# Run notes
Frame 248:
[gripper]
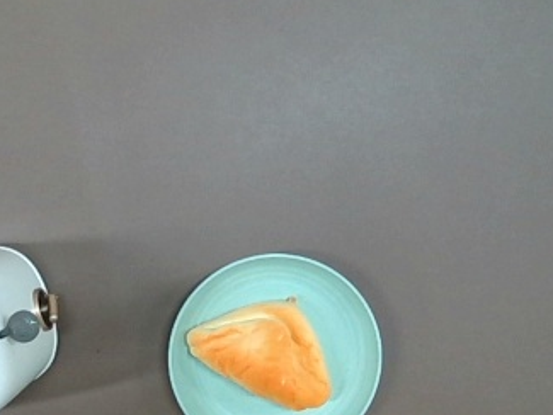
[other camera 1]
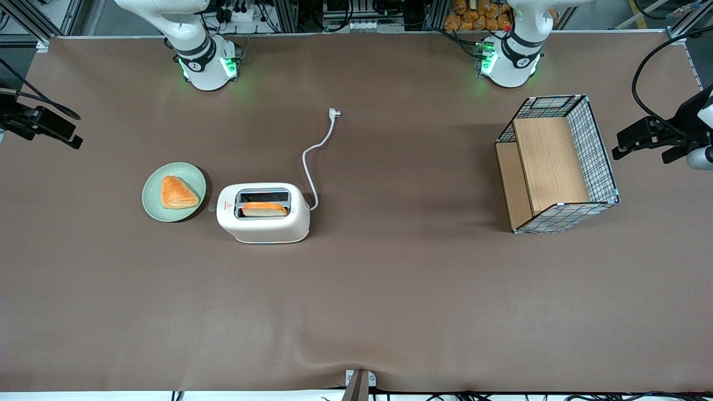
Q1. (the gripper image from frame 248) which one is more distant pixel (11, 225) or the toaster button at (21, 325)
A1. The more distant is pixel (11, 225).

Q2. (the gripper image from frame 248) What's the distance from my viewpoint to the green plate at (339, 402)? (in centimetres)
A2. Looks like 62.0 cm.

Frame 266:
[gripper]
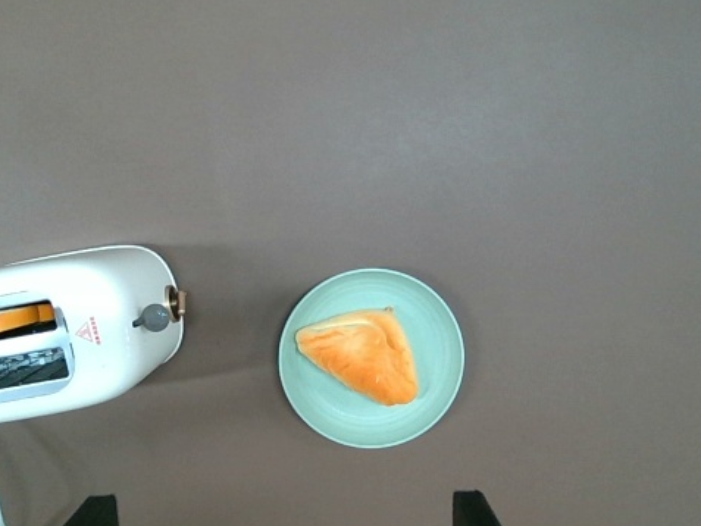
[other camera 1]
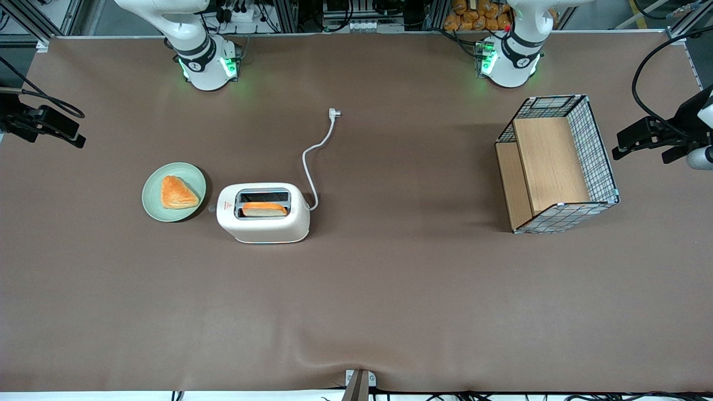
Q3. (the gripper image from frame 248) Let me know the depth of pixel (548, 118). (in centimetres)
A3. 64.0 cm, roughly.

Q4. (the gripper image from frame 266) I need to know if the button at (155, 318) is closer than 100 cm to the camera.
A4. Yes.

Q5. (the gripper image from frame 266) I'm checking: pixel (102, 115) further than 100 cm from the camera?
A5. No.

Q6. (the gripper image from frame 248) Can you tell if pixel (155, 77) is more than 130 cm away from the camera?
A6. No.

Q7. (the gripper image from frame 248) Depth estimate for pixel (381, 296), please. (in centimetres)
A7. 63.3 cm.

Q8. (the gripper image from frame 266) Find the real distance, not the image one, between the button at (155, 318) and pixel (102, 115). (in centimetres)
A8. Close to 25.7 cm.

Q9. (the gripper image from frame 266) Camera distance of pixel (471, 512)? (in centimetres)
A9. 12.4 cm from the camera.

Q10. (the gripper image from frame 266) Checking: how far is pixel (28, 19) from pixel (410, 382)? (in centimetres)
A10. Around 55.2 cm, point to point.

